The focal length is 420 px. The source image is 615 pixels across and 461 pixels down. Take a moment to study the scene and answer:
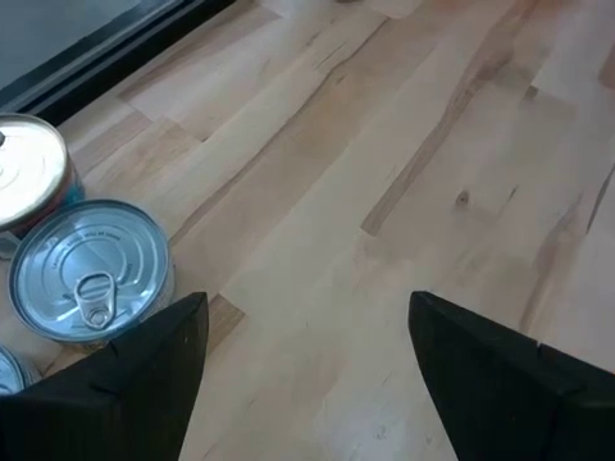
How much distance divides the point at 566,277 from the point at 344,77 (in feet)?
0.747

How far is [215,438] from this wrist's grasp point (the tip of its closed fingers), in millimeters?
146

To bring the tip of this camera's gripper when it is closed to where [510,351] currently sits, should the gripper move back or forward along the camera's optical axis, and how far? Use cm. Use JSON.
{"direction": "back", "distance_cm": 3.6}

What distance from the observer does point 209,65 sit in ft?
1.149

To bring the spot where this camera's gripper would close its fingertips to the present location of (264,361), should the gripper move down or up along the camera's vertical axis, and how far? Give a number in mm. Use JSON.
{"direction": "down", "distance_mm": 55}

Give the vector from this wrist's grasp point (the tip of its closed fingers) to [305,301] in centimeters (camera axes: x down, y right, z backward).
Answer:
(2.4, -0.3, -14.8)

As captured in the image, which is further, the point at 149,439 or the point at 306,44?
the point at 306,44

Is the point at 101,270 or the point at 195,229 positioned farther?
the point at 195,229

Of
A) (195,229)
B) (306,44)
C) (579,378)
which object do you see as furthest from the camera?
(306,44)

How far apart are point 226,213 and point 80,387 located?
0.752 ft

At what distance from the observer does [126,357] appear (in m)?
0.066

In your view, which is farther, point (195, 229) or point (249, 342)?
point (195, 229)

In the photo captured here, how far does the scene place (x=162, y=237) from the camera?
0.231 metres

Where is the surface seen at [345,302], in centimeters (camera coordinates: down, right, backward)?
(4.5, 2.3, -26.0)

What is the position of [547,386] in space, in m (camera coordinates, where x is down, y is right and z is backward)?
(0.023, 0.035, -0.063)

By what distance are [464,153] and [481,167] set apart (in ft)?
0.055

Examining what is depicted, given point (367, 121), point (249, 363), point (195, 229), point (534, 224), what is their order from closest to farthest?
point (249, 363), point (195, 229), point (534, 224), point (367, 121)

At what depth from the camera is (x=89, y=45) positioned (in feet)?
1.081

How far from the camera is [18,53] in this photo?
33.2 centimetres

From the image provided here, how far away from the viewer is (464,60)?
1.279 feet

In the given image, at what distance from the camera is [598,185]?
0.333 meters

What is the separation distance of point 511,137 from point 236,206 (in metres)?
0.230

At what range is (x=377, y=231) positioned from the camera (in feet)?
0.948

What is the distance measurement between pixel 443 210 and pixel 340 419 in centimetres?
16.1

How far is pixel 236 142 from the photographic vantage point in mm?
312

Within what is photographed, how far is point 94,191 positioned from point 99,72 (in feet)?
0.349

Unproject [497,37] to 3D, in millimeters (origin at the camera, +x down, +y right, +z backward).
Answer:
(-185, 181, -412)
